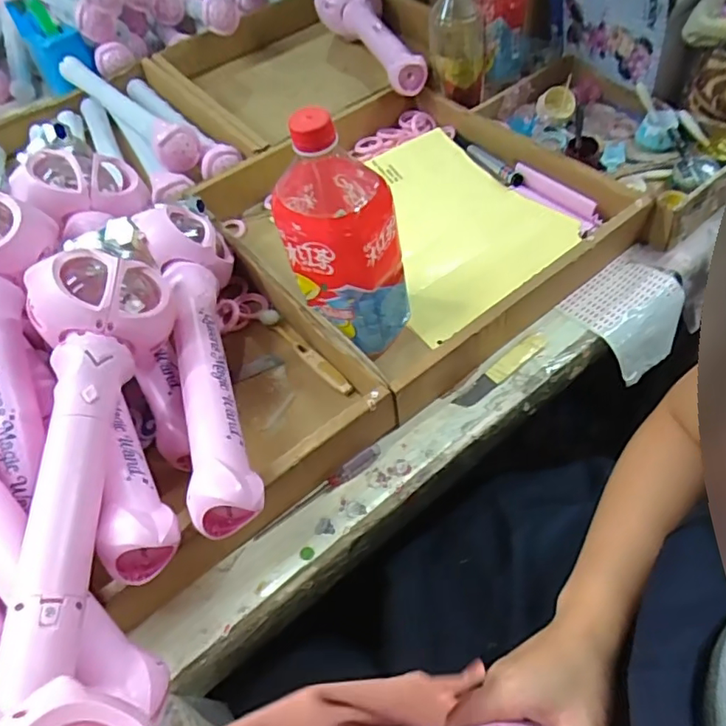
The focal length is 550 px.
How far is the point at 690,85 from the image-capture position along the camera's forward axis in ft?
2.125

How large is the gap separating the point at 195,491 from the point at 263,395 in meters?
0.164

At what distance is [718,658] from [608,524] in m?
0.153

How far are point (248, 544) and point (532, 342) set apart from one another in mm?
312

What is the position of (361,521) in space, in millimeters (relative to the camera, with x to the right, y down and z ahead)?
(-1, 127, 437)

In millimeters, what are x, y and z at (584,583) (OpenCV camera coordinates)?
(152, 151, 364)

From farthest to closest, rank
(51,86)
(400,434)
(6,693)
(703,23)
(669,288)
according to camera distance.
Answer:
(51,86) > (703,23) > (669,288) > (400,434) > (6,693)

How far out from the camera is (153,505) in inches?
14.63

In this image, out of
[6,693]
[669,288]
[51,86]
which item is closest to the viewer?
[6,693]

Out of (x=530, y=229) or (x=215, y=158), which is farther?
(x=215, y=158)

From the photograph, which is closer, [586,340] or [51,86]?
[586,340]

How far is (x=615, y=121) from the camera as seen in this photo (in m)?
0.717

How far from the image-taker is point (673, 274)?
0.546 metres

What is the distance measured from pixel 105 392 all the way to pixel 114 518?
86 millimetres

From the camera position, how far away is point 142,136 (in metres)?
0.713

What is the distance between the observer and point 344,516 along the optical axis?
0.441 m

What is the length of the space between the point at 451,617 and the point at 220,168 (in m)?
0.556

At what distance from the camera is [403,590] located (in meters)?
0.507

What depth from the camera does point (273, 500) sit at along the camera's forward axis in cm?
42.5

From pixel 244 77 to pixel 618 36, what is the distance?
53.0 centimetres

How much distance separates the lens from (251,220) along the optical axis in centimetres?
67.6

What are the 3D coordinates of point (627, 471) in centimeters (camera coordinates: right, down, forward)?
(20.6, 8.4, 41.2)

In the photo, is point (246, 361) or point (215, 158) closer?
point (246, 361)
